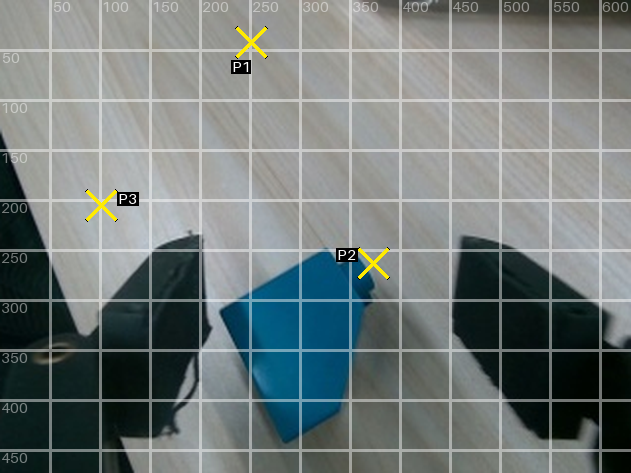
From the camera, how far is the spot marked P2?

13.1 centimeters

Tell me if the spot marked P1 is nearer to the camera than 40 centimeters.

Yes

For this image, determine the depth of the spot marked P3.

14.7 centimeters

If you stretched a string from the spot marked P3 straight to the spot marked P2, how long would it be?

9.6 centimeters

